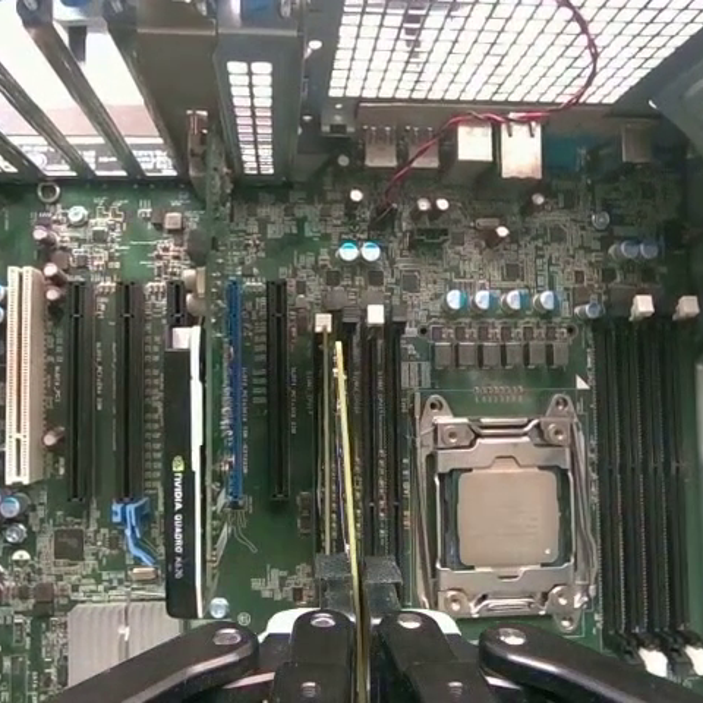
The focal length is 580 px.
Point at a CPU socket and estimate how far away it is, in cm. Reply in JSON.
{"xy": [507, 548], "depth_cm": 24.3}
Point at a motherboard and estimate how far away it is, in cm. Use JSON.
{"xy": [147, 410], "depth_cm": 24.1}
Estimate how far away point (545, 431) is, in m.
0.248
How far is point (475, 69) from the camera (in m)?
0.199
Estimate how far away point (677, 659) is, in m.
0.236
